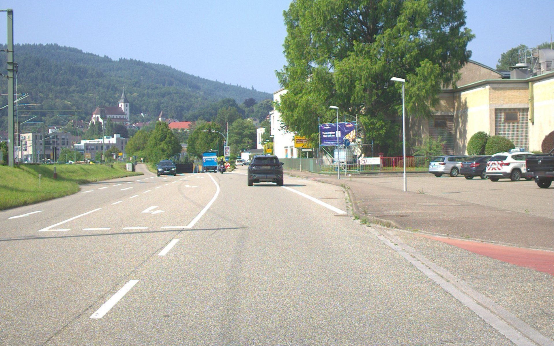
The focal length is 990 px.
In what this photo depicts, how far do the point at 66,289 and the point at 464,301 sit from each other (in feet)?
14.9

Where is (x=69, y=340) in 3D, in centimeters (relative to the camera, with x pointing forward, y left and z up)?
(825, 172, -142)

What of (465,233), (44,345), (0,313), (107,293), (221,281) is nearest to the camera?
(44,345)

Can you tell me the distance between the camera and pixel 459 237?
60.1 feet

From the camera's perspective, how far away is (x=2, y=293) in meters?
11.1

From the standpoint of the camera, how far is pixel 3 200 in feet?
108

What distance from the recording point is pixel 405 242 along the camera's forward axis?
17.6 m

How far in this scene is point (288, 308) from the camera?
33.2 ft

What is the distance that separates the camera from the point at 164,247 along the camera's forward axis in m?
16.8

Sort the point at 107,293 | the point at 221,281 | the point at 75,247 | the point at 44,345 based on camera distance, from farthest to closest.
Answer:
the point at 75,247, the point at 221,281, the point at 107,293, the point at 44,345

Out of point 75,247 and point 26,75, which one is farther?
point 26,75

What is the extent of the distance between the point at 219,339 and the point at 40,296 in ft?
10.9

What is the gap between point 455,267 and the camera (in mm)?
13693

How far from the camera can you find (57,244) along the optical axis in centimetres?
1772

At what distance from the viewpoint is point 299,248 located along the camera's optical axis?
1639 cm

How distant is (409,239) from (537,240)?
2.45m

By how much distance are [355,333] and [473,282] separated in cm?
385

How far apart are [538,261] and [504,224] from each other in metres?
6.13

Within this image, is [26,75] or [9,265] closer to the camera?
[9,265]

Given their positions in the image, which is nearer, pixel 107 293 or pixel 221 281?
pixel 107 293

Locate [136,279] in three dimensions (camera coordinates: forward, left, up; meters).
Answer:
(12.45, 1.75, -1.37)

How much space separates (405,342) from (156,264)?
661 cm

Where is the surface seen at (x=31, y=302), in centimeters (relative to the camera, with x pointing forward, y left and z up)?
(1052, 259, -140)
